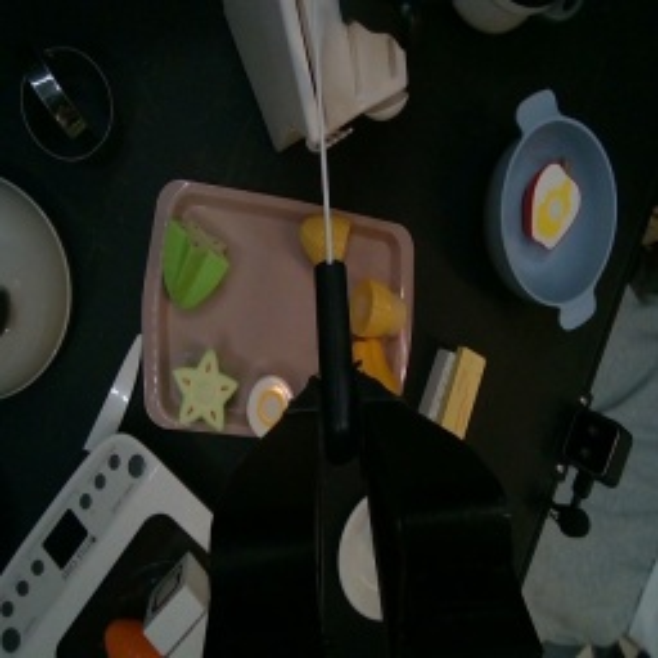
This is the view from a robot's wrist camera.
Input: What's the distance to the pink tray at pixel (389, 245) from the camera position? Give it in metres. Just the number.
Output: 0.365
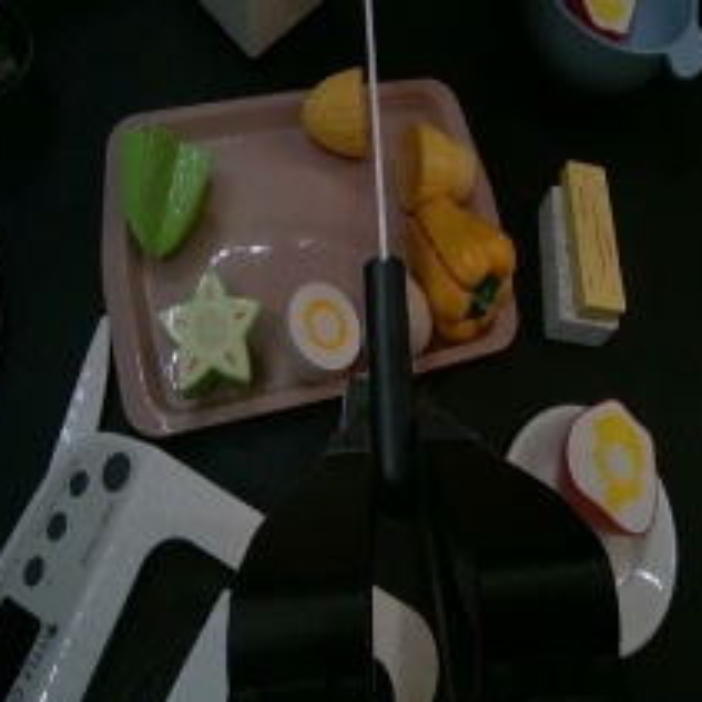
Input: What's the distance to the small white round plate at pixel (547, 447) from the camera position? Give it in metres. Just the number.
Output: 0.283
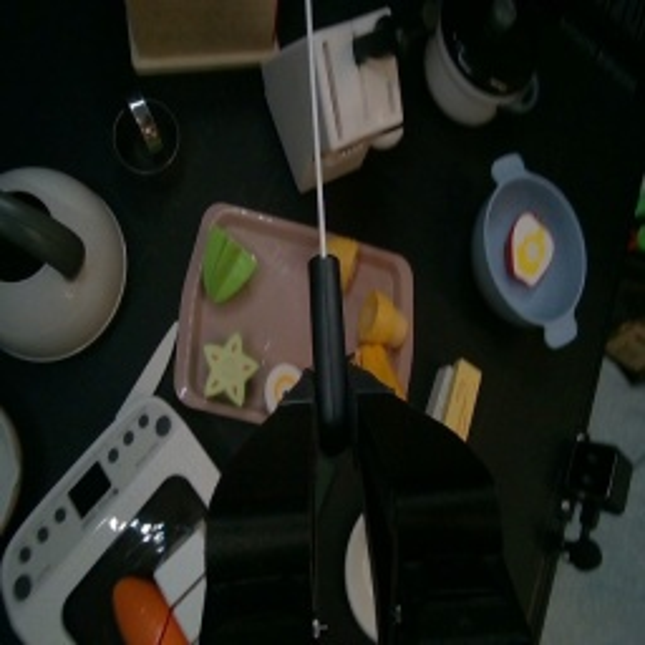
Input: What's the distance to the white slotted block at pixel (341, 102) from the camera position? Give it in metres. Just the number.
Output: 0.311
